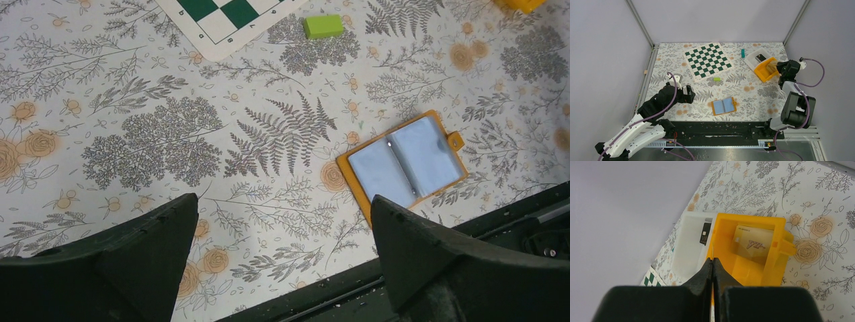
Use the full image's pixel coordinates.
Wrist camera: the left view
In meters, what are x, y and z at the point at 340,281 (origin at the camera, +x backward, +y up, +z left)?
(-0.347, -0.142, -0.066)

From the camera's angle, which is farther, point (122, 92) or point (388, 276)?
point (122, 92)

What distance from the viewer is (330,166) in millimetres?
366

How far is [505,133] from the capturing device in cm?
44.0

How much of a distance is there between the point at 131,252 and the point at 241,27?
13.68 inches

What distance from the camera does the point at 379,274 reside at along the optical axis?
360mm

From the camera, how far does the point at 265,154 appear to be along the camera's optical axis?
349 millimetres

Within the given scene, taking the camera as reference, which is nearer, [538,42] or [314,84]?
[314,84]

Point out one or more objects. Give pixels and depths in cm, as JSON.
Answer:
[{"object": "blue cards", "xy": [403, 157], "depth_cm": 37.7}]

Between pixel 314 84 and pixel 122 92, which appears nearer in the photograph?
pixel 122 92

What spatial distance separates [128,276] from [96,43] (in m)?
0.34

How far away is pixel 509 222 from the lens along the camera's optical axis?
1.384 feet

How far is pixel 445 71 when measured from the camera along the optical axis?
0.43m

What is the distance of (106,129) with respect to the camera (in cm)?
31.4

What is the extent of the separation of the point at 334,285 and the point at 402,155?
18.5 centimetres

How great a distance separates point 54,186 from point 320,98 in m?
0.32

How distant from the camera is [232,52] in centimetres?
36.1

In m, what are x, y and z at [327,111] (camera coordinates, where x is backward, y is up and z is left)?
(-0.378, 0.069, -0.054)
